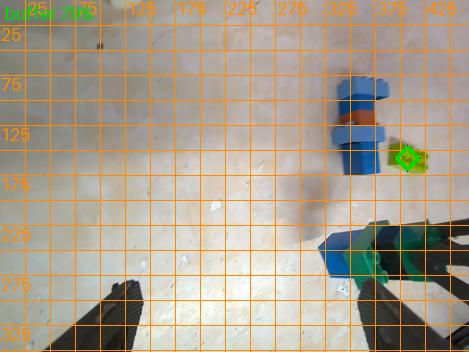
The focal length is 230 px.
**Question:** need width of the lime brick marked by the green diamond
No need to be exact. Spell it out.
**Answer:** Four centimetres

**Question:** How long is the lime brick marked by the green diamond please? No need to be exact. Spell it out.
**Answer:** Seven centimetres

